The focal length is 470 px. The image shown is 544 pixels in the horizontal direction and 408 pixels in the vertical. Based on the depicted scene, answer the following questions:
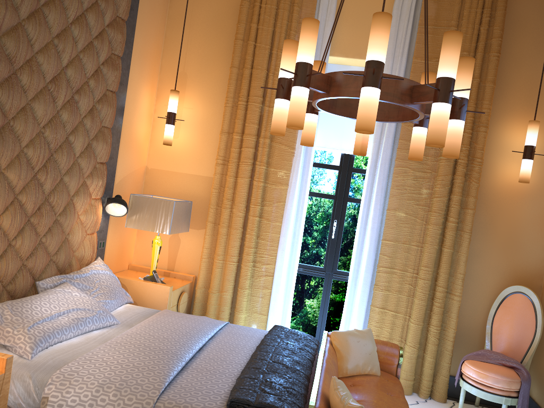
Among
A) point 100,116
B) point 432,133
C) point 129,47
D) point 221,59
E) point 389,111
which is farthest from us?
point 221,59

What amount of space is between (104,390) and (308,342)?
156 centimetres

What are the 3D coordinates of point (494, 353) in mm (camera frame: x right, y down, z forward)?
(1866, 1165, 3944)

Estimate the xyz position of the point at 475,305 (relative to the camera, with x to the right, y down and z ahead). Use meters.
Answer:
(1.87, 0.84, 4.33)

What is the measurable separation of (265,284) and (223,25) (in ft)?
8.47

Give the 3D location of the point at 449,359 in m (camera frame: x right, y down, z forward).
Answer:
(1.57, 1.30, 4.18)

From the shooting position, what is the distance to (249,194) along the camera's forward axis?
4.52m

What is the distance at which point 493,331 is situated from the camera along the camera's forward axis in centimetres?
417

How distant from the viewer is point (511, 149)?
426cm

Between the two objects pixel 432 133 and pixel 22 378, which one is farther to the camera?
pixel 22 378

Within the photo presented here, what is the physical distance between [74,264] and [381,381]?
2.46 metres

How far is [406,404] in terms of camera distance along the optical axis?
310 cm

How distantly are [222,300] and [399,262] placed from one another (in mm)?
1690

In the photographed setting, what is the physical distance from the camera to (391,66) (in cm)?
432

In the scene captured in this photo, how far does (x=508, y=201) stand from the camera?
427 centimetres

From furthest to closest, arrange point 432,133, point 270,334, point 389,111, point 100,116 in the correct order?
point 100,116
point 270,334
point 389,111
point 432,133

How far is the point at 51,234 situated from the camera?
3.30 meters

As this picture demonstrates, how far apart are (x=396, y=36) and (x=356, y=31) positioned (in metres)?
0.39

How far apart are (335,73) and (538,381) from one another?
10.9 feet

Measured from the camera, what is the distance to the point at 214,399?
238cm

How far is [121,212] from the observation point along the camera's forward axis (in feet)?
13.4

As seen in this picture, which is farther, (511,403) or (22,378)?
(511,403)

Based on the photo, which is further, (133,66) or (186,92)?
(186,92)
